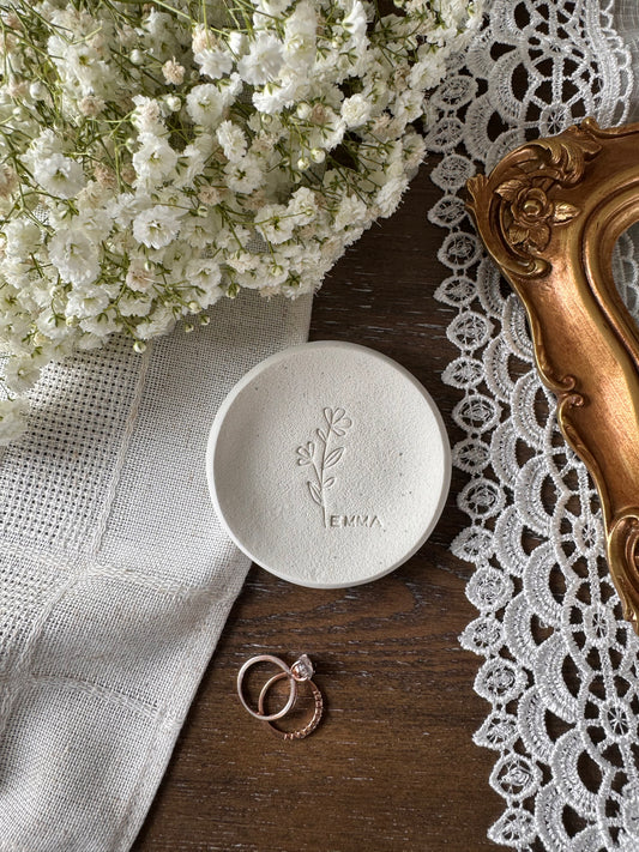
How far does the plain ring band near (284, 672) lie from the point of view of this shot? Round it. 35 cm.
Which of the surface at (535, 726) and the surface at (282, 71) is the camera farther from? The surface at (535, 726).
how far apart the rose gold ring near (308, 724) and the surface at (162, 370)
Round it. 12 cm.
distance camera the rose gold ring near (308, 724)
Round it. 35 cm.
What is the distance between the camera and the round clay trinket dish near (329, 465)? Round it. 35 cm.
How far is the surface at (162, 370) from where the picture was taken? Round it. 35 cm.
camera to the surface at (548, 630) distance pls
Round it. 35 cm.
